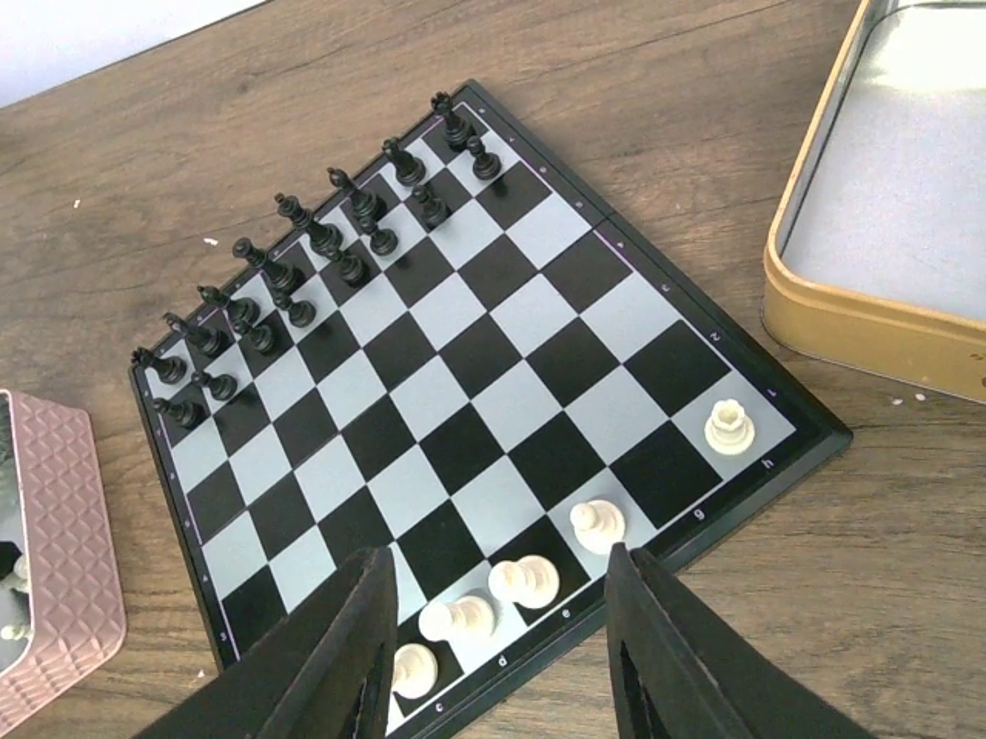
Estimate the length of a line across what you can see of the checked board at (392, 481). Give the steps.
Actual size ≈ 27.8 cm
Endpoints: (209, 634), (663, 257)
Size in the image = √((663 − 209)² + (634 − 257)²) = 590 px
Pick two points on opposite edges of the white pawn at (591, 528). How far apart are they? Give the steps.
Actual size ≈ 2.0 cm
Endpoints: (579, 541), (615, 506)
Size in the image = √((615 − 579)² + (541 − 506)²) = 50 px
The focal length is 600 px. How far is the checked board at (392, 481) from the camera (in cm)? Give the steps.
Depth = focal length × actual size ÷ size in the image = 600 × 27.8 ÷ 590 = 28.3 cm
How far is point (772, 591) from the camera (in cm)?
22.2
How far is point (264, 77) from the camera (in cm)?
46.8
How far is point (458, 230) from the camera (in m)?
0.317
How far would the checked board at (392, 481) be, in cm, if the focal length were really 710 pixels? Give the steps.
Depth = focal length × actual size ÷ size in the image = 710 × 27.8 ÷ 590 = 33.5 cm
